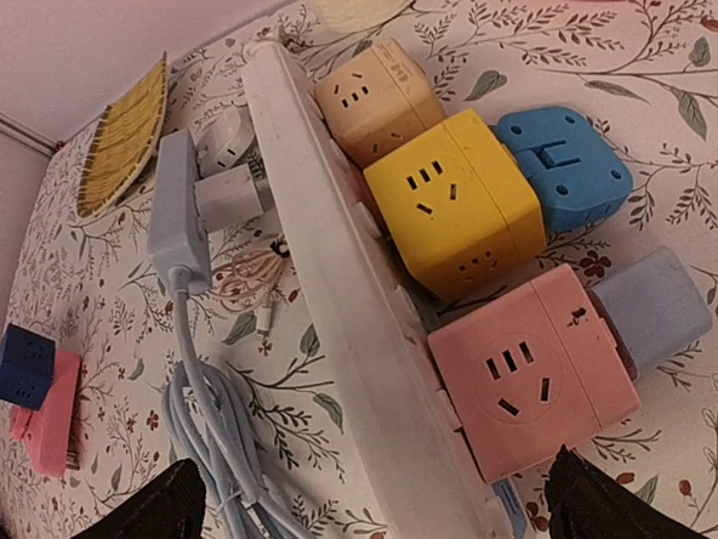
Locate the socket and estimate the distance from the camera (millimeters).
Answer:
(358, 301), 142 millimeters

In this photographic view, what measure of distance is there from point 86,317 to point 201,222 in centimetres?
25.1

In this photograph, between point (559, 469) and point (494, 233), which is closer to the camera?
point (559, 469)

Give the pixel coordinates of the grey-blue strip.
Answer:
(176, 209)

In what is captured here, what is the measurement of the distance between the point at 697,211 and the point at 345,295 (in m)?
0.180

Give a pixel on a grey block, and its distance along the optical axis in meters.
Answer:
(654,306), 0.132 meters

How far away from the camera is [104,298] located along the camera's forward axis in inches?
14.87

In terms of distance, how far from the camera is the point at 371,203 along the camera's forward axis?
0.197m

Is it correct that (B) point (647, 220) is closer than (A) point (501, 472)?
No

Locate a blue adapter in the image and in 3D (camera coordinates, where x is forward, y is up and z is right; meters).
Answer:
(563, 162), at (0.173, 0.051, 0.095)

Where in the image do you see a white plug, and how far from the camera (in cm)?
(229, 196), 26.2 cm

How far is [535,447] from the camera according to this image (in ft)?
0.390

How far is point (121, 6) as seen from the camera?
40.7cm

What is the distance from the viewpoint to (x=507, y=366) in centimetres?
13.1

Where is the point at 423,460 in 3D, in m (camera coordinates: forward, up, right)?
(0.114, -0.057, 0.019)

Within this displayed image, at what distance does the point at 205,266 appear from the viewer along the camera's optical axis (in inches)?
9.18

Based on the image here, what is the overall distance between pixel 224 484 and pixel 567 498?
0.594ft

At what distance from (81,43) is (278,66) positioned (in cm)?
49.2

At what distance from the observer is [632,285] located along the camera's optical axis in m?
0.138

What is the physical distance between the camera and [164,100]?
1.231ft

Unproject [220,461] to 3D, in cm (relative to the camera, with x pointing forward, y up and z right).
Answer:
(20.5, -10.7, -7.8)
